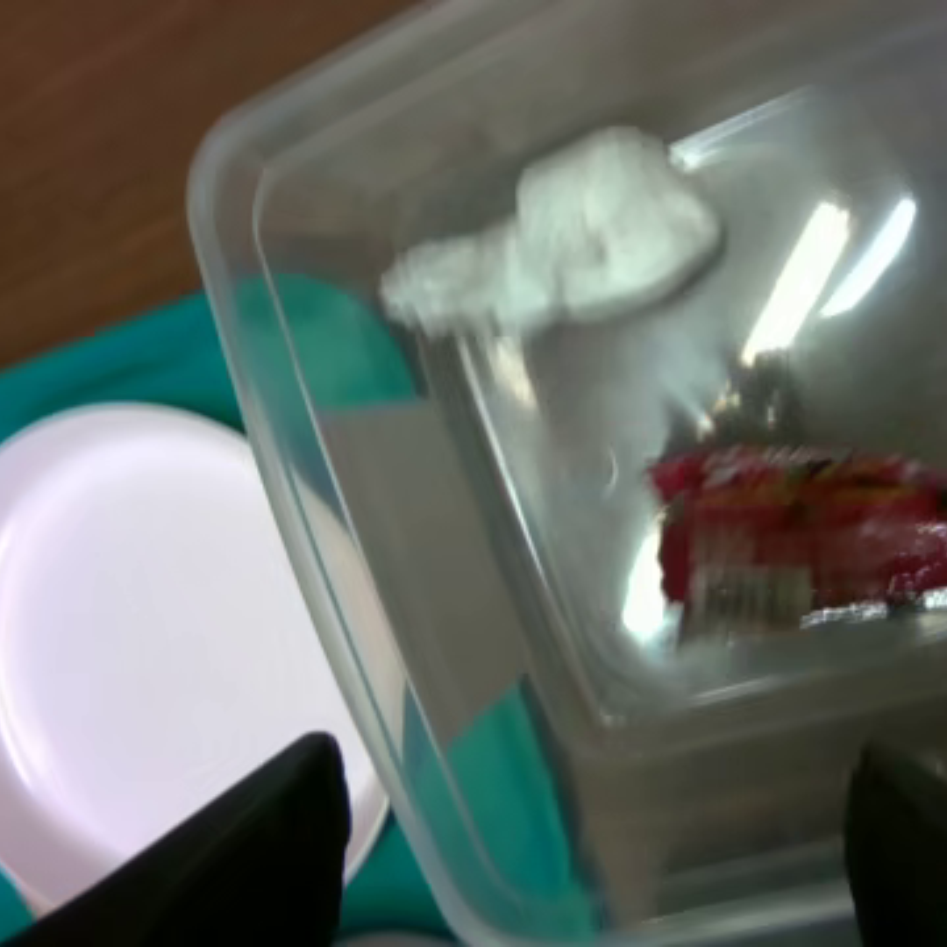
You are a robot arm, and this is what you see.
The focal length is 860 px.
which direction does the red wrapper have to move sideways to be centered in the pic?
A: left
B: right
A

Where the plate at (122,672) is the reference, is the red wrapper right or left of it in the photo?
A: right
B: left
A

